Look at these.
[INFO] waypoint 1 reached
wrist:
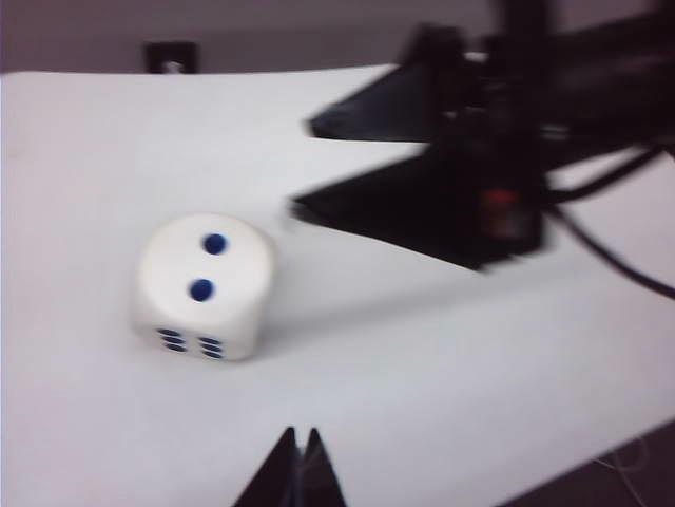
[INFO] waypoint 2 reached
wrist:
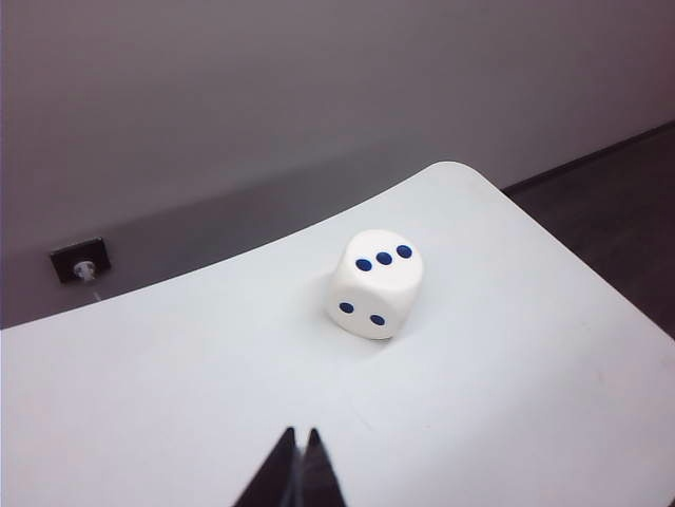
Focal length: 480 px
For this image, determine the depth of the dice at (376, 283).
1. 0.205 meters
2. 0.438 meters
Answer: 2
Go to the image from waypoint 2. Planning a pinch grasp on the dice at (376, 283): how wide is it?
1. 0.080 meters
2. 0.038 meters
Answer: 1
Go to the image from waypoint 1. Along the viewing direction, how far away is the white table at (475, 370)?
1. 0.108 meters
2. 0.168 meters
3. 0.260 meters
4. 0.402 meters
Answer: 4
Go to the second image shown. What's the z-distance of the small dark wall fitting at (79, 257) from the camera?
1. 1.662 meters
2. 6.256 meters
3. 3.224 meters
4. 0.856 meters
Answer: 4
